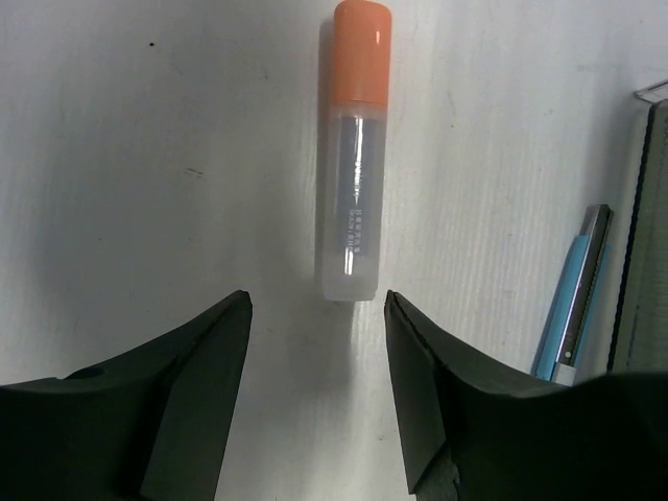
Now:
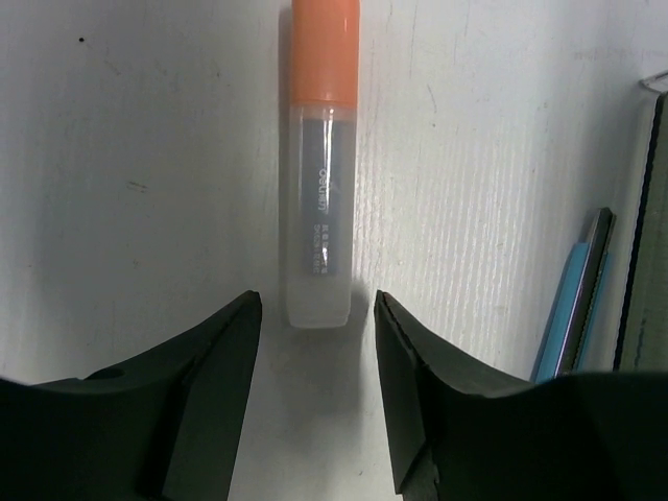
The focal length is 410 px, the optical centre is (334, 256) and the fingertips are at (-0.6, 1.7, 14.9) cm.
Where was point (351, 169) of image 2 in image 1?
[381, 162]
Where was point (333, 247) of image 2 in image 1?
[365, 230]
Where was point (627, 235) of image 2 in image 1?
[623, 229]
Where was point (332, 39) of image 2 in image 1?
[368, 48]
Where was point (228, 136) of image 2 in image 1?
[273, 131]
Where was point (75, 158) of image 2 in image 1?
[142, 145]
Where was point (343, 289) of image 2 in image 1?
[373, 267]
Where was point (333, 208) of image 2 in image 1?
[365, 196]
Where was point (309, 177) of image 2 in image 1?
[345, 168]
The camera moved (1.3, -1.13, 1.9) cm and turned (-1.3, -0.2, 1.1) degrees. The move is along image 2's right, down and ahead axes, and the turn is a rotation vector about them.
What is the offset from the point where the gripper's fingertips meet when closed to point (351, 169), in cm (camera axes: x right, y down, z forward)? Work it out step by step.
Same point in image 1: (381, 162)
Lens distortion: small
Corrected for the turn = (381, 162) rotated by (1.3, 0.2, -1.1) degrees = (381, 151)
Parallax in x = 381 - 351 = 30 px
Pixels from centre = 381 - 334 = 47 px
Depth = (focal length × move right - pixels from centre × move ahead) / parallax = (410 × 1.3 - 47 × 1.9) / 30 = (533 - 89.3) / 30 = 443.7 / 30 = 14.8 cm
Right of the camera = (x - centre x) × depth / focal length = (351 - 334) × 14.8 / 410 = 0.6 cm
Down from the camera = (y - centre y) × depth / focal length = (169 - 256) × 14.8 / 410 = -3.1 cm
From the fingertips = (right, down, depth) - fingertips = (0.6, -3.1, 14.8) - (-0.6, 1.7, 14.9) = (1.2, -4.8, -0.1) cm
If I closed now, would that point be between the fingertips? no
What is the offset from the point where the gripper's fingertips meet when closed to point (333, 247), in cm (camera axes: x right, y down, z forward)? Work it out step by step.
Same point in image 1: (365, 230)
Lens distortion: small
Corrected for the turn = (365, 230) rotated by (1.3, 0.2, -1.1) degrees = (366, 220)
Parallax in x = 366 - 333 = 33 px
Pixels from centre = 366 - 334 = 32 px
Depth = (focal length × move right - pixels from centre × move ahead) / parallax = (410 × 1.3 - 32 × 1.9) / 33 = (533 - 60.8) / 33 = 472.2 / 33 = 14.3 cm
Right of the camera = (x - centre x) × depth / focal length = (333 - 334) × 14.3 / 410 = 0.0 cm
Down from the camera = (y - centre y) × depth / focal length = (247 - 256) × 14.3 / 410 = -0.3 cm
From the fingertips = (right, down, depth) - fingertips = (0.0, -0.3, 14.3) - (-0.6, 1.7, 14.9) = (0.6, -2.0, -0.6) cm
If I closed now, would that point be between the fingertips? maybe
